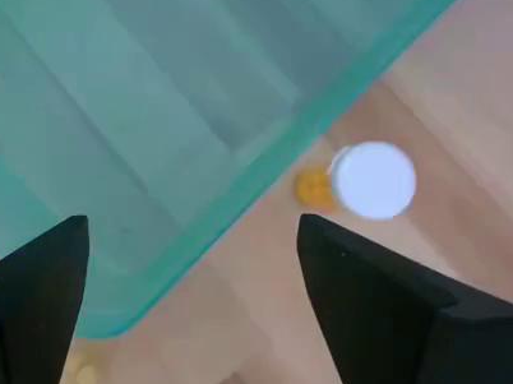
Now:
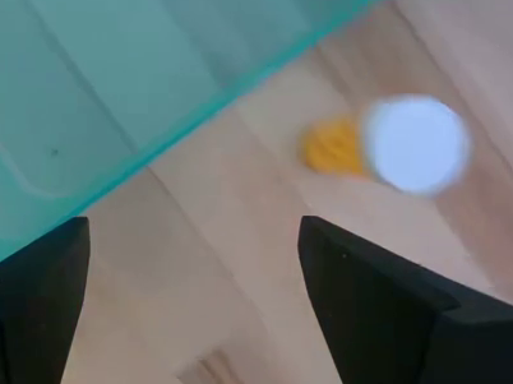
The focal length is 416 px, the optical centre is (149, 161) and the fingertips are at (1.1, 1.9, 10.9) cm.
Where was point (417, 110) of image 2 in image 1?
[376, 154]
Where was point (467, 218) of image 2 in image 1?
[454, 246]
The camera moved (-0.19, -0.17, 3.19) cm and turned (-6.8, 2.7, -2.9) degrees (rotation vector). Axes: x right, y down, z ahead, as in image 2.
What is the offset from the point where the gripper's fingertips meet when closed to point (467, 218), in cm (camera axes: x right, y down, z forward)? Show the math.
Match in image 1: (454, 246)
Lens distortion: small
With the camera's turn undone = (454, 246) rotated by (6.8, -2.7, 2.9) degrees = (416, 208)
Shift in x = 416 - 467 = -51 px
Pixels from centre = 416 - 149 = 267 px
Depth = (focal length · move right - pixels from centre · move ahead) / shift = (416 · (-0.19) - 267 · 3.19) / (-51) = (-79.04 - 851.73) / (-51) = -930.77 / (-51) = 18.3 cm
Right of the camera ≈ 14.2 cm
Down from the camera ≈ 2.6 cm
Offset = (right, down, depth) - fingertips = (14.2, 2.6, 18.3) - (1.1, 1.9, 10.9) = (13.1, 0.7, 7.4) cm
If I closed now, would that point be between the fingertips? no
